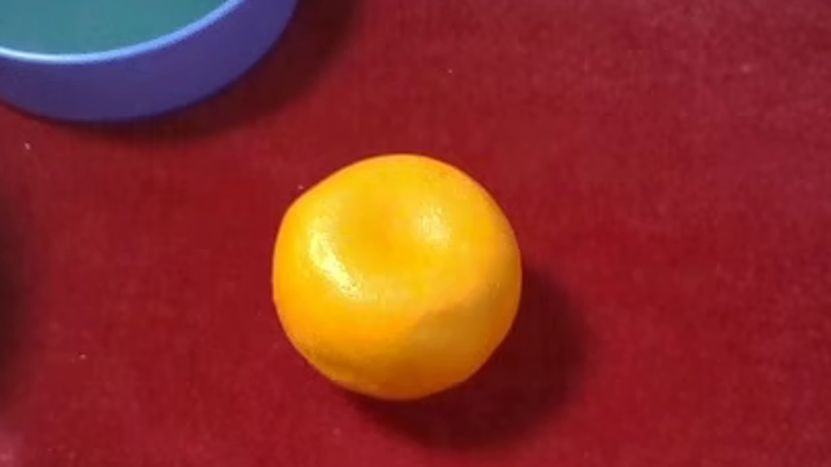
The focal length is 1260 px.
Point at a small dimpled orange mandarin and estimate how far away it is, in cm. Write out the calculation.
Location: (394, 256)
Edges: (286, 333), (508, 222)
Size in pixels = √((508 − 286)² + (333 − 222)²) = 248 px
Physical size ≈ 7.2 cm
Distance from the camera = focal length × physical size ÷ size in pixels = 1260 × 7.2 ÷ 248 = 36.6 cm
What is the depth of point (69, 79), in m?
0.419
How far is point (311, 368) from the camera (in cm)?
39.9
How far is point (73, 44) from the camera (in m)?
0.460
